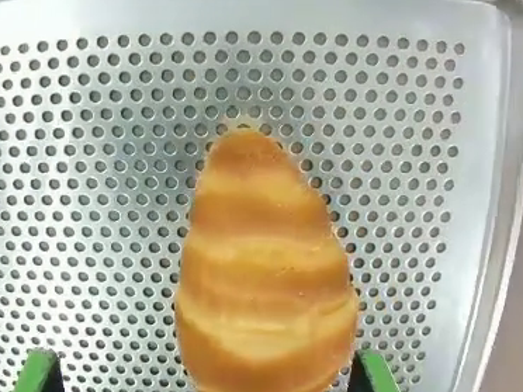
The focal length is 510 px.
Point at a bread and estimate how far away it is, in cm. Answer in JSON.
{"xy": [265, 294], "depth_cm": 16.7}
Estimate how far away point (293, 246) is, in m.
0.167
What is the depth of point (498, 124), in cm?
18.4
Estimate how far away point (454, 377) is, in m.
0.225
